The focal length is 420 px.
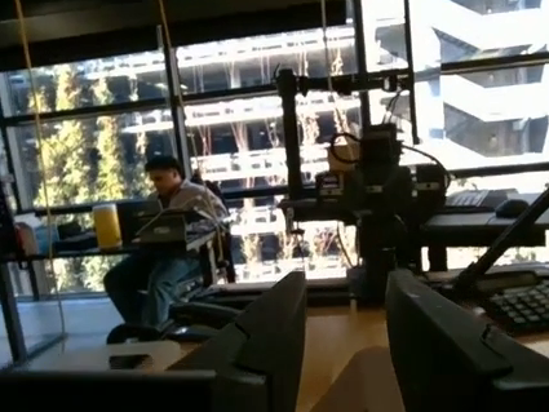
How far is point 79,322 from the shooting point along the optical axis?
3.220 meters

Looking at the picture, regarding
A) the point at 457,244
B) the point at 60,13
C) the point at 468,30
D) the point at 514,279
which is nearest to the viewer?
the point at 514,279

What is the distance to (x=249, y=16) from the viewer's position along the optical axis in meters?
3.074

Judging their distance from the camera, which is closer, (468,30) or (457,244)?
(457,244)

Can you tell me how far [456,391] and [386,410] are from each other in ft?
1.346

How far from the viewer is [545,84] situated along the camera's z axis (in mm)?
2752

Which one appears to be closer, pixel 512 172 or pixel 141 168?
pixel 512 172

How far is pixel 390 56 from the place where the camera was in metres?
2.814

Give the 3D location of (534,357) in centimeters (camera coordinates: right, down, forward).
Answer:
(3.9, 2.3, 5.9)

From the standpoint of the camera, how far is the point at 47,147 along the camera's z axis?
3.526 meters

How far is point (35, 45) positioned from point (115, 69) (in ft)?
2.036

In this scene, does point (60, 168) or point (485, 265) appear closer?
point (485, 265)

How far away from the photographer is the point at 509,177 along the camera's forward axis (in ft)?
9.364

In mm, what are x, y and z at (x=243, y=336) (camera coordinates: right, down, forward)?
(-5, 22, 69)

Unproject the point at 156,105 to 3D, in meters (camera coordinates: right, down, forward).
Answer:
(-0.891, -0.770, 3.312)

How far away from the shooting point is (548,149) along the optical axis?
2793mm

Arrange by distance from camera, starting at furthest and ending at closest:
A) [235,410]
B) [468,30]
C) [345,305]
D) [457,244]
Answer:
1. [468,30]
2. [457,244]
3. [345,305]
4. [235,410]

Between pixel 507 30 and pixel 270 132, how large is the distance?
1.778 metres

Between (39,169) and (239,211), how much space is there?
1.695 meters

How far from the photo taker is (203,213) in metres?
2.456

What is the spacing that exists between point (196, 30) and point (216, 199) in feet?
4.214

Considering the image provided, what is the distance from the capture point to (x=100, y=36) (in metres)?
3.293

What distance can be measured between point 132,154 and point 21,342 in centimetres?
151.7
